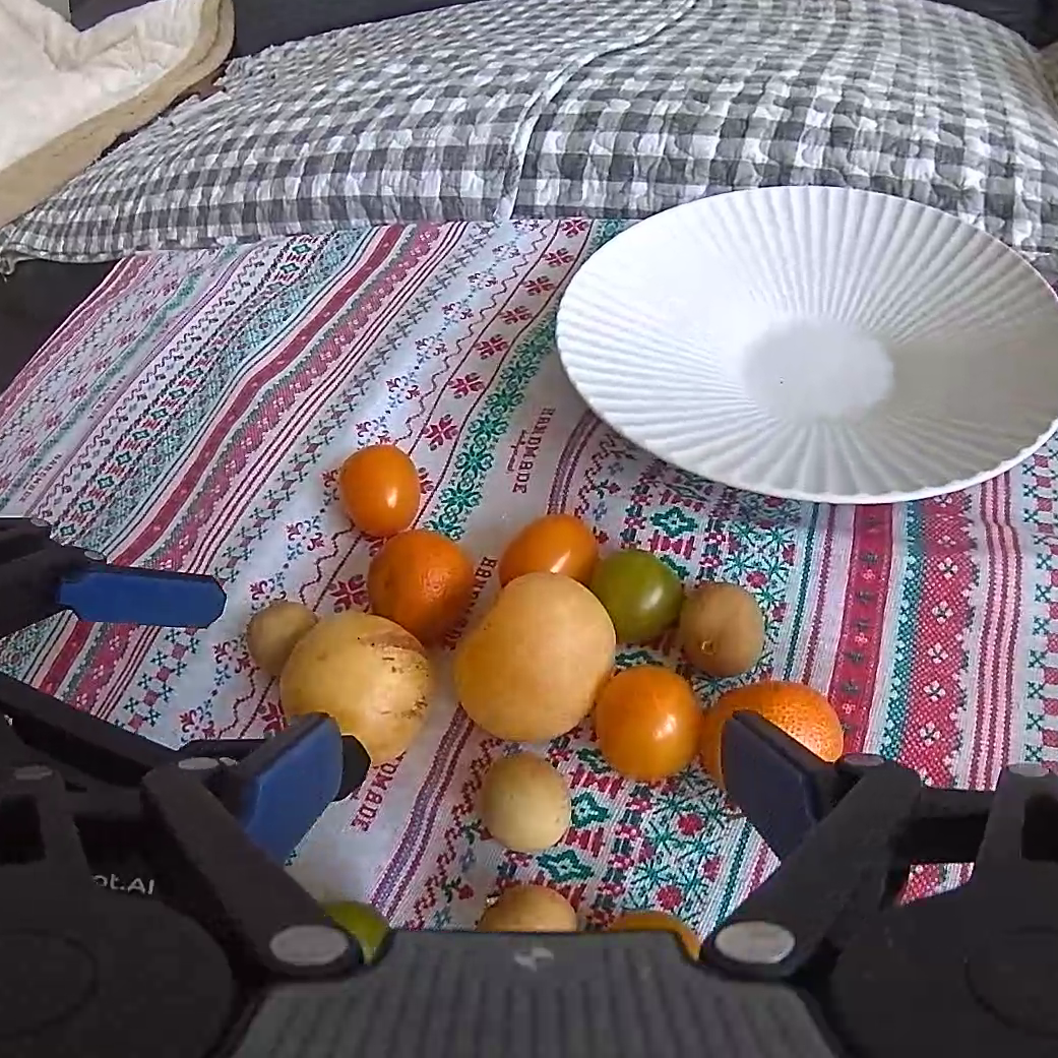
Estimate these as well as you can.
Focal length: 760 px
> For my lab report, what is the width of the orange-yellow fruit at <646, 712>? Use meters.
To fit around the orange-yellow fruit at <646, 712>, the fingers should spread 0.030 m.
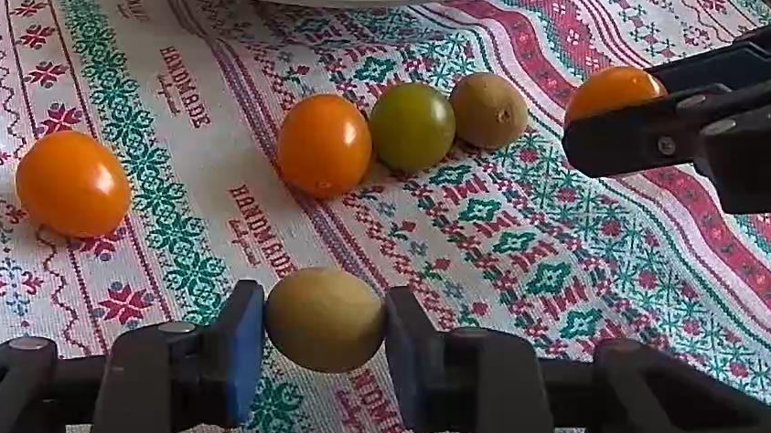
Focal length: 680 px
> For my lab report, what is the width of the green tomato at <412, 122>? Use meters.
To fit around the green tomato at <412, 122>, the fingers should spread 0.029 m.
